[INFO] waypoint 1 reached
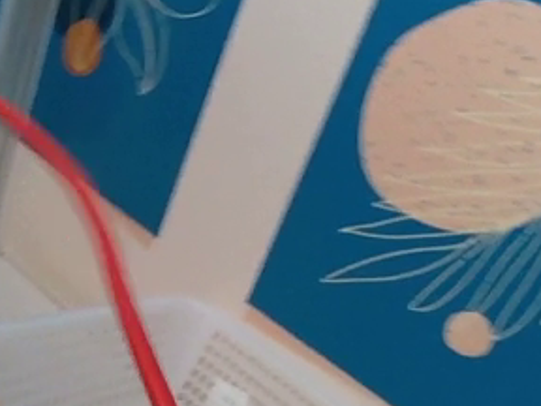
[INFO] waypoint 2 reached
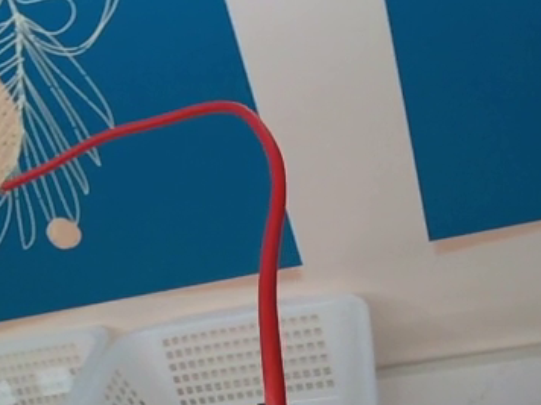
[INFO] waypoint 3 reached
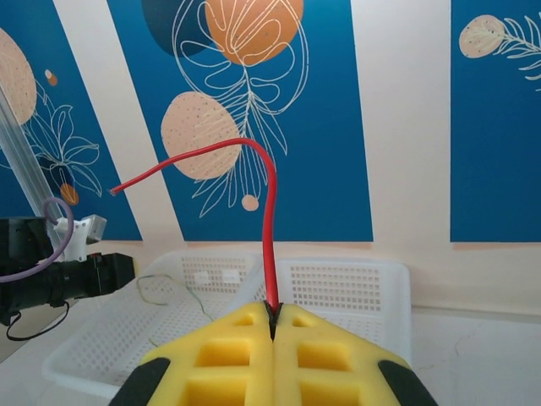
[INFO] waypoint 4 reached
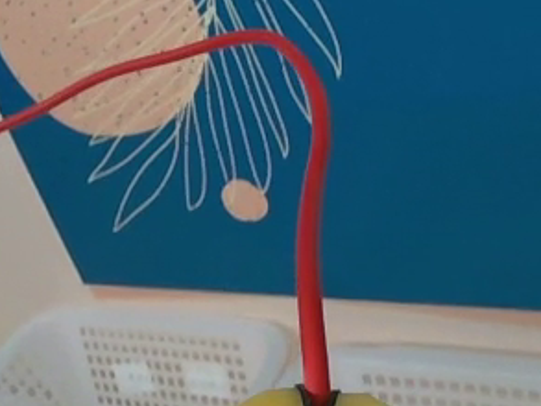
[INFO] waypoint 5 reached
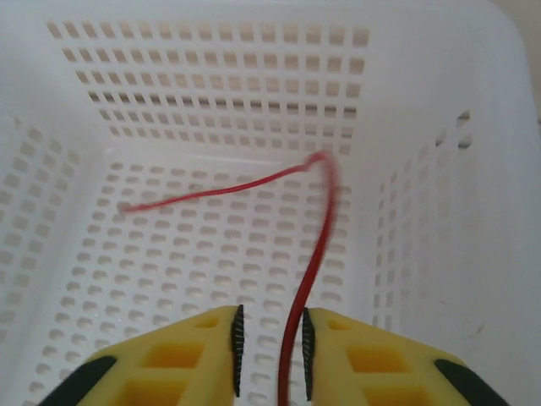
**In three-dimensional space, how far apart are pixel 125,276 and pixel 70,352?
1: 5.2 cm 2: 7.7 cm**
1: 5.2 cm

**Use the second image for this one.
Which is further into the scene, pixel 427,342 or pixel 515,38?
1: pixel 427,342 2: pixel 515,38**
1: pixel 427,342

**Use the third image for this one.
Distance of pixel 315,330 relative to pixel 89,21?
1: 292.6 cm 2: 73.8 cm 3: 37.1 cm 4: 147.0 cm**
2: 73.8 cm

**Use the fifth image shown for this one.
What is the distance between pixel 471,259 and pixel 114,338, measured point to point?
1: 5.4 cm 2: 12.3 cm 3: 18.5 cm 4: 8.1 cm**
3: 18.5 cm

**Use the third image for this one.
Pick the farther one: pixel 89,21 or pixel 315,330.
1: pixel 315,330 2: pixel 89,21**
2: pixel 89,21

